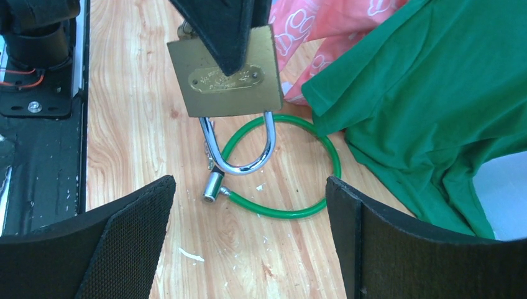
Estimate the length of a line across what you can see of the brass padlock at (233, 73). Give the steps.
Physical size ~ 6.2 cm
Edge pixels: (178, 82), (277, 67)
Apparent size = sqrt((277 - 178)**2 + (82 - 67)**2) = 100 px
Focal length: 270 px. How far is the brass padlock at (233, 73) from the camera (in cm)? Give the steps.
Depth = focal length * physical size / apparent size = 270 * 6.2 / 100 = 16.7 cm
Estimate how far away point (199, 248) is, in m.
0.331
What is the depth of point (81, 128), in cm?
34.7
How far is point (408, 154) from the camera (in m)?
0.498
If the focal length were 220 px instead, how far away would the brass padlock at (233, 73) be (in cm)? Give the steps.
Depth = focal length * physical size / apparent size = 220 * 6.2 / 100 = 13.6 cm
